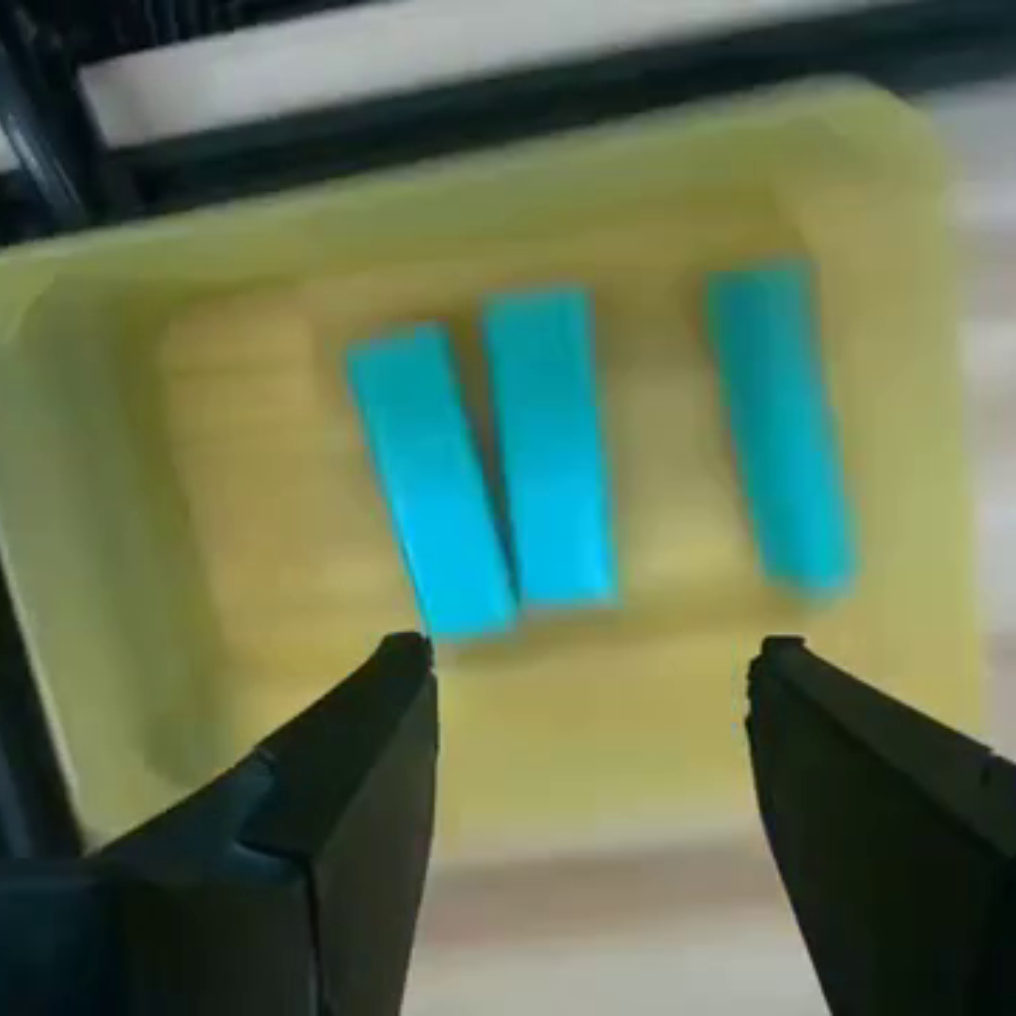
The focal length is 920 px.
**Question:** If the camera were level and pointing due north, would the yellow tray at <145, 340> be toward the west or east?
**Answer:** west

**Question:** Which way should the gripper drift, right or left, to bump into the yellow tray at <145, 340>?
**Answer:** left

